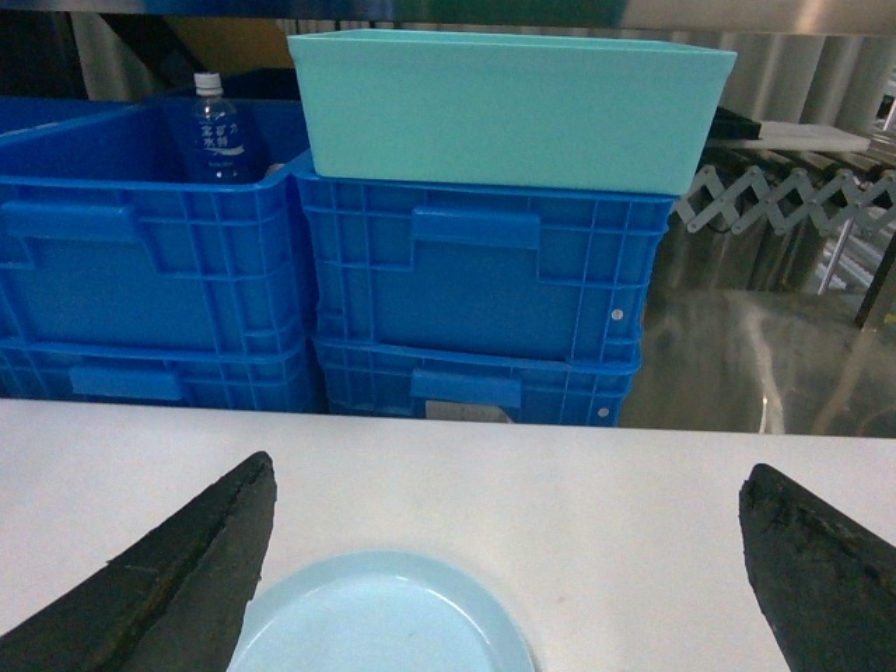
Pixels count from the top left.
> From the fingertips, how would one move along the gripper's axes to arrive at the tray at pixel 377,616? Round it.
Left: 6 cm; down: 25 cm; forward: 14 cm
